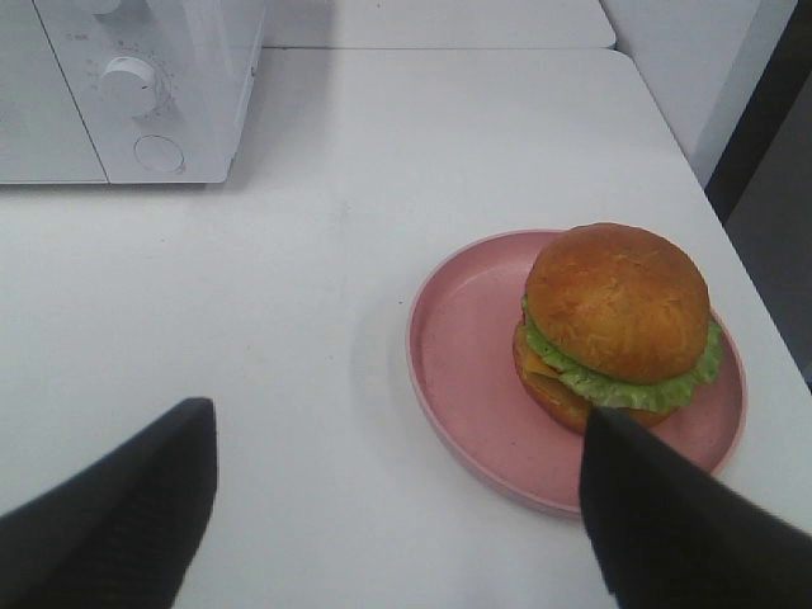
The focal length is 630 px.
Q: Identify whether the burger seen at (617, 324) is left or right of the gripper in the image.
A: right
Q: Does the end effector need a leftward or rightward shift to align with the pink plate seen at (470, 367)?
A: right
Q: Forward gap along the approach axis between gripper tips and the burger seen at (617, 324) (cm)? A rough figure will do.
A: 20
Q: how far do I still have to push forward to be even with the pink plate seen at (470, 367)
I need it in cm. A rough figure will do.
A: 27
